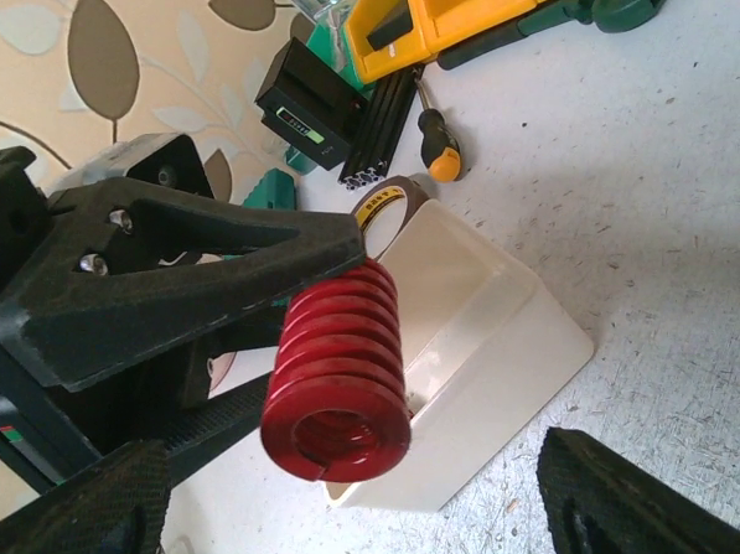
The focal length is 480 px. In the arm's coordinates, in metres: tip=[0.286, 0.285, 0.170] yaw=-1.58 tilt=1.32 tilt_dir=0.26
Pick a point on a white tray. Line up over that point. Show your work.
White tray: at (492, 357)
Going straight down, the gripper lands at: (367, 468)
Offset right in the image ≈ -0.016 m (measured in the arm's xy plane; from this camera angle, the point appears right of the landing spot)
Offset up in the image ≈ 0.082 m
Image right, in the arm's axes = (cos(yaw), sin(yaw)) = (cos(-1.58), sin(-1.58)) = (-0.009, -1.000)
Image up, in the arm's axes = (-sin(yaw), cos(yaw)) = (1.000, -0.009)
Move = offset right × image right + offset up × image up = -0.016 × (-0.009, -1.000) + 0.082 × (1.000, -0.009) = (0.082, 0.015) m
Target = tip + move = (0.286, 0.285) + (0.082, 0.015) = (0.368, 0.300) m
Distance to move = √(0.082² + 0.015²) = 0.083 m
Lined up already (within 0.02 m)? 0.083 ≥ 0.02, so no
